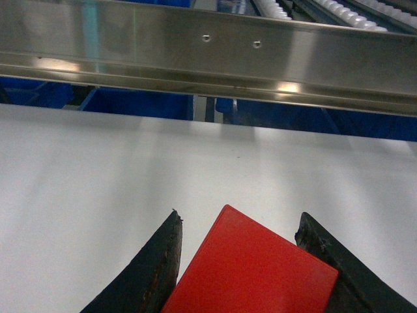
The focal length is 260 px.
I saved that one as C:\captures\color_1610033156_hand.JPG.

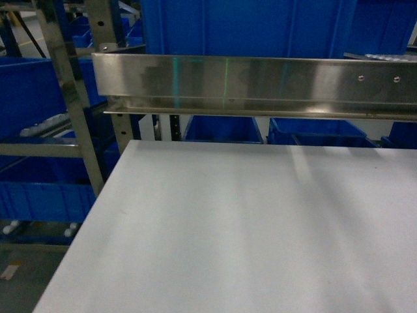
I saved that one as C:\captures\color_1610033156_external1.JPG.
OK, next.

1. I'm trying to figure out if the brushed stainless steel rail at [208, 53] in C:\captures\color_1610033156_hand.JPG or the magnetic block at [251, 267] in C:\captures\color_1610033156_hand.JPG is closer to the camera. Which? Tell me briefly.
The magnetic block, by the look of it.
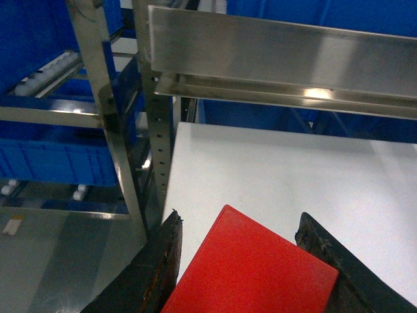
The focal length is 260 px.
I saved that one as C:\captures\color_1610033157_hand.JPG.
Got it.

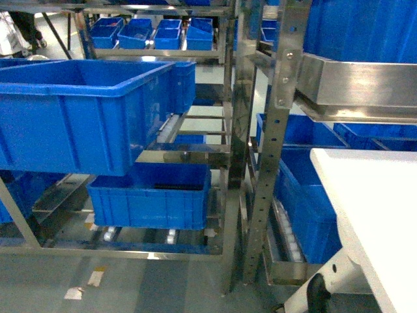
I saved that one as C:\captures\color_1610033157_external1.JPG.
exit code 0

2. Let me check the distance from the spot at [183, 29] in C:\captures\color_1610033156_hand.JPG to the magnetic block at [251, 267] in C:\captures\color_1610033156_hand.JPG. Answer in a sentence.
That's roughly 279 mm.
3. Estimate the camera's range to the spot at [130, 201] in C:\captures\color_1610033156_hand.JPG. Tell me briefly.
333 mm from the camera.
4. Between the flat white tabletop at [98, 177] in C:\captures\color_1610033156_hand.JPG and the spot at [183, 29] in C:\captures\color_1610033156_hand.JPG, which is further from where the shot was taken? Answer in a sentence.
The more distant is the flat white tabletop at [98, 177] in C:\captures\color_1610033156_hand.JPG.
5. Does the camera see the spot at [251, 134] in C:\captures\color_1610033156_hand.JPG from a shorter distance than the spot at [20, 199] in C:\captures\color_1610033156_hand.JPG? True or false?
False.
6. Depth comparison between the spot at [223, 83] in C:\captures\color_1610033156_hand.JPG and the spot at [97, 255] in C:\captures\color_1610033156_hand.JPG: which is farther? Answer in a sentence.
The more distant is the spot at [223, 83] in C:\captures\color_1610033156_hand.JPG.
